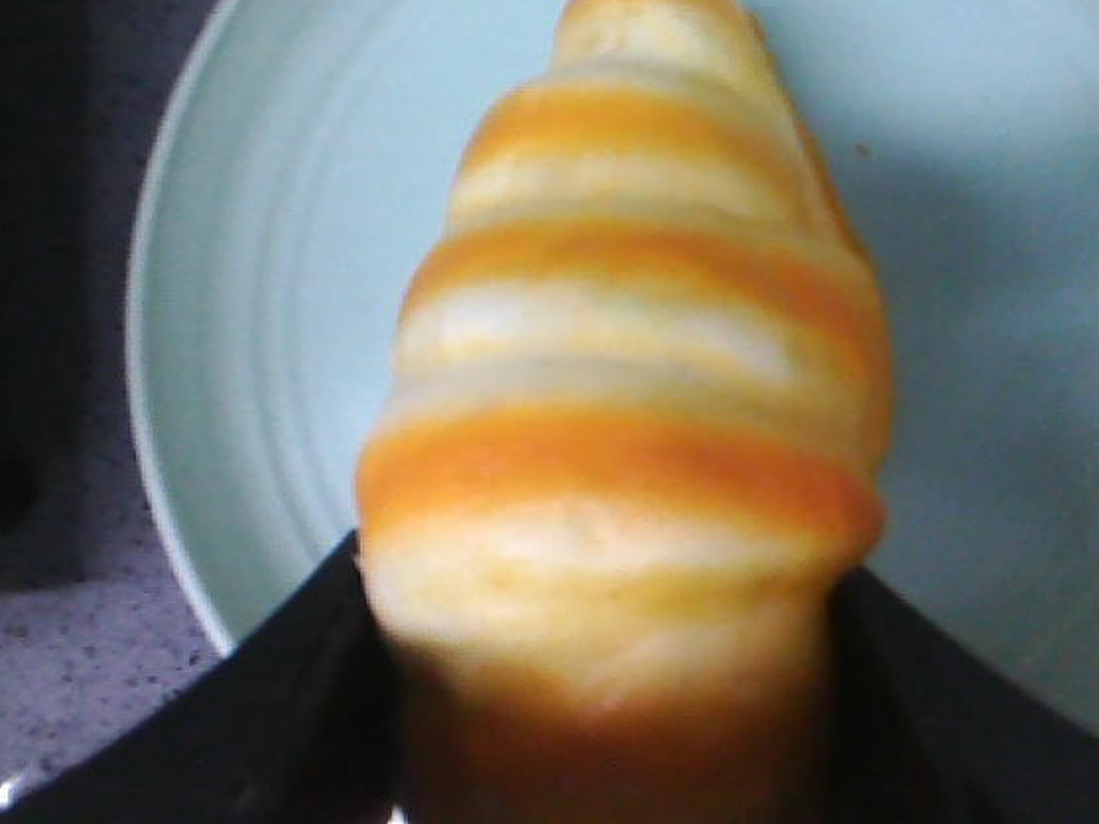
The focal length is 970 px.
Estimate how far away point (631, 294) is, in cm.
9.4
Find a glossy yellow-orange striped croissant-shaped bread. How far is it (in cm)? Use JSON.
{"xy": [619, 503], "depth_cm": 8.5}
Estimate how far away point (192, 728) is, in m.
0.073
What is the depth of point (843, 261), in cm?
10.7
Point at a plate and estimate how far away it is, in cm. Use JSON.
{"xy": [987, 44], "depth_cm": 16.2}
